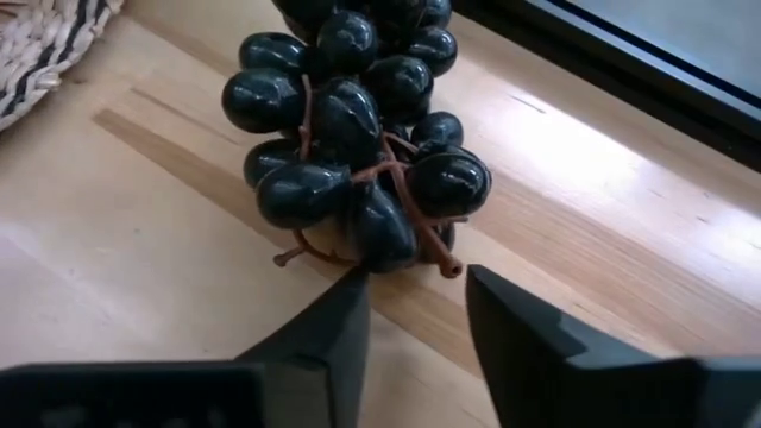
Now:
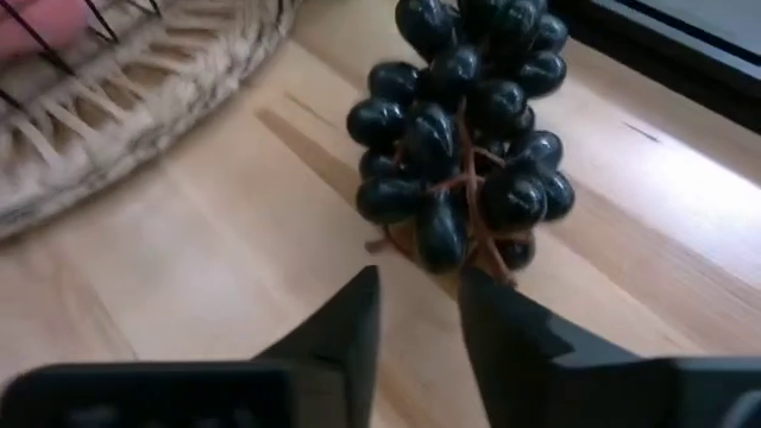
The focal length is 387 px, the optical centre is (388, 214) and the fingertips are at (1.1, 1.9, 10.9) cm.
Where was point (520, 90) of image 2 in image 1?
[424, 67]
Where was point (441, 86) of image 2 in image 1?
[331, 62]
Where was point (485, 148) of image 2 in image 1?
[393, 132]
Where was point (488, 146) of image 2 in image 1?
[394, 131]
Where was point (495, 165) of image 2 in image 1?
[405, 152]
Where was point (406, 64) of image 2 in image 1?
[283, 36]
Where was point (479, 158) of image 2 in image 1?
[392, 143]
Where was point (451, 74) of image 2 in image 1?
[343, 44]
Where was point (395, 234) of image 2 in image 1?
[311, 239]
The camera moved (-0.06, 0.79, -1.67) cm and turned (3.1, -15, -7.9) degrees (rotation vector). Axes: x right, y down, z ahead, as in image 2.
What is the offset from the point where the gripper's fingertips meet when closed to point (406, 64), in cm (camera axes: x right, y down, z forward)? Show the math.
Match in image 1: (283, 36)
Lens distortion: small
Corrected for the turn = (283, 36) rotated by (-3.1, 15, 7.9) degrees = (410, 60)
Parallax in x = 410 - 406 = 4 px, too small to triangulate
Estimated depth ≈ 13.3 cm
Right of the camera = (x - centre x) · depth / focal length = (406 - 388) · 13.3 / 387 = 0.6 cm
Down from the camera = (y - centre y) · depth / focal length = (64 - 214) · 13.3 / 387 = -5.2 cm
From the fingertips = (right, down, depth) - fingertips = (0.6, -5.2, 13.3) - (1.1, 1.9, 10.9) = (-0.5, -7.1, 2.4) cm
Between the fingers? no
